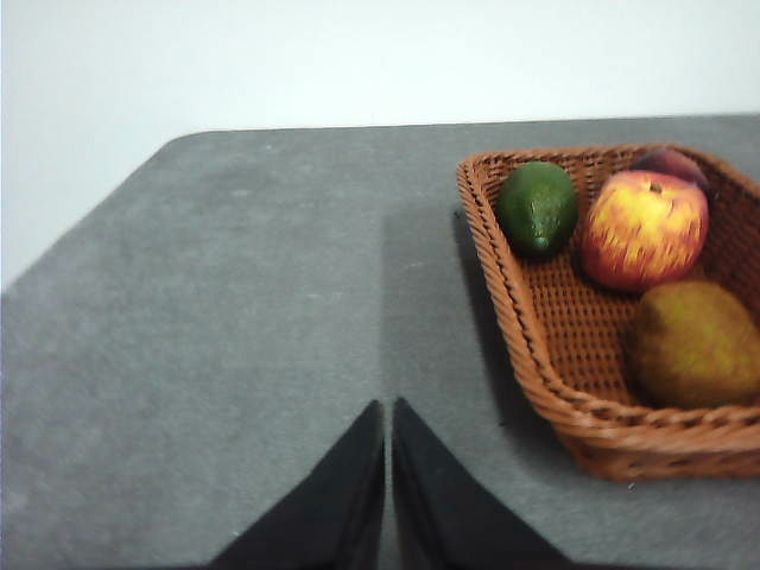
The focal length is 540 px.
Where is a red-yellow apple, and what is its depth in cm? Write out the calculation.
Pixel: (644, 229)
Opposite edges: (632, 290), (654, 172)
Apparent size = √((654 − 632)² + (290 − 172)²) = 120 px
Physical size ≈ 7.5 cm
Depth = focal length × physical size ÷ apparent size = 540 × 7.5 ÷ 120 = 33.8 cm
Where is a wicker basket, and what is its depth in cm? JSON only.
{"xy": [540, 358], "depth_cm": 22.4}
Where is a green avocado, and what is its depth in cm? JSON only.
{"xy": [537, 208], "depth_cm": 35.7}
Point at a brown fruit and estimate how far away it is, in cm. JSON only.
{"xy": [695, 344], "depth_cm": 24.0}
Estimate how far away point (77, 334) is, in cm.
34.3
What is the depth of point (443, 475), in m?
0.09
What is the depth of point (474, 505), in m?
0.08
